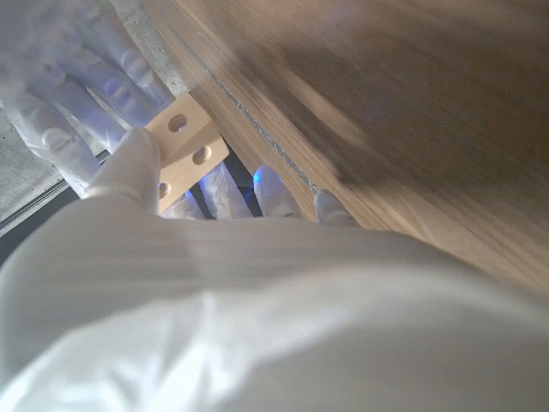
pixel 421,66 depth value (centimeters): 10.3
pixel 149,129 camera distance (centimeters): 12.5
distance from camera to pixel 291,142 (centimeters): 25.9
